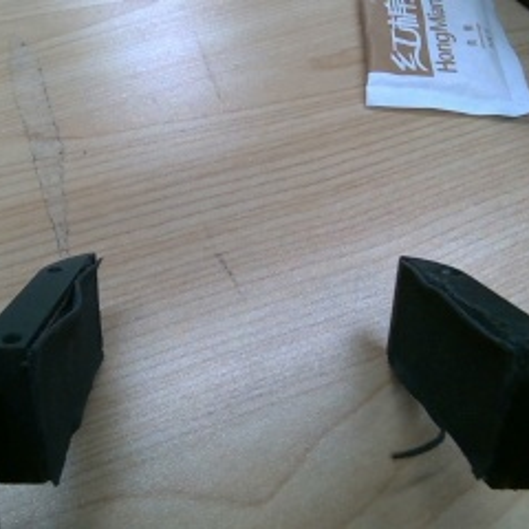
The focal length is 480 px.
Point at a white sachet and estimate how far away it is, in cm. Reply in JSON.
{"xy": [444, 62], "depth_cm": 15.1}
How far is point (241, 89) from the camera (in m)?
0.147
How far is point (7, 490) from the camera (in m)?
0.091
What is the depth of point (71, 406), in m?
0.075
